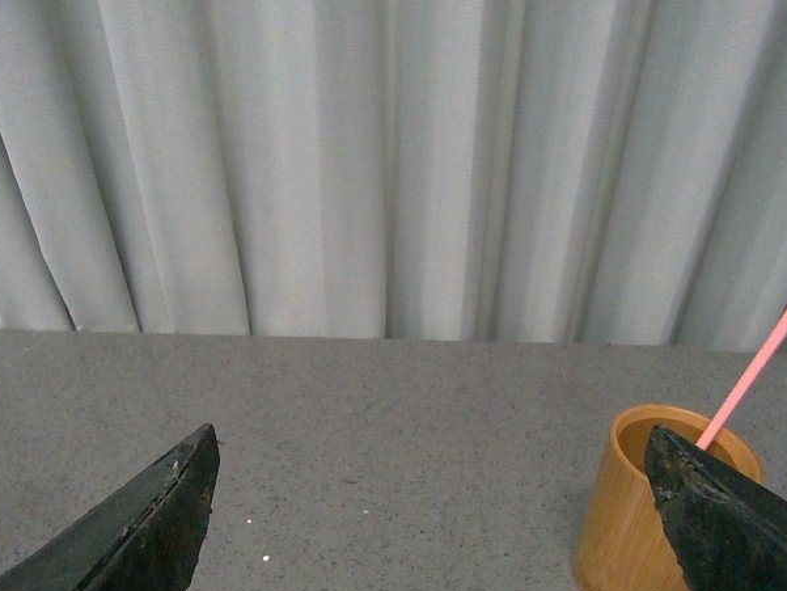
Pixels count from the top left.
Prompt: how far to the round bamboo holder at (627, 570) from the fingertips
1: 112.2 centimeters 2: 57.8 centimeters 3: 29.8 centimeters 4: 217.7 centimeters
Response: 3

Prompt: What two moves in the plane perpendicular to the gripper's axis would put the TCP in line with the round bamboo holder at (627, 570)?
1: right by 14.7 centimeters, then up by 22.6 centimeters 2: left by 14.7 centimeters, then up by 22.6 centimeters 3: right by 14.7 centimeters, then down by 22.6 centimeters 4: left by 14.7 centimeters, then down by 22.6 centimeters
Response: 3

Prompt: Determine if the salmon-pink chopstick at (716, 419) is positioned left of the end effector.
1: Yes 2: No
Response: 2

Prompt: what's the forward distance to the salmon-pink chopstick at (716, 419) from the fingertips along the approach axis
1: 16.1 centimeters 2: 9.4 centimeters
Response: 1

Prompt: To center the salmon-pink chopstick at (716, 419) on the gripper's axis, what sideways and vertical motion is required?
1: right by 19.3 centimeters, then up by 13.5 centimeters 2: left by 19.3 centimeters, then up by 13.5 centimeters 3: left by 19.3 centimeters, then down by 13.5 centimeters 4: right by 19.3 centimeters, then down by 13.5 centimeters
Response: 4

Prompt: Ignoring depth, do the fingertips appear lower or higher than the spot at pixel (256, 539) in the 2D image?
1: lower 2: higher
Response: 2

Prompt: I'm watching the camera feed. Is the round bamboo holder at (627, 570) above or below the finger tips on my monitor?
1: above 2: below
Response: 2

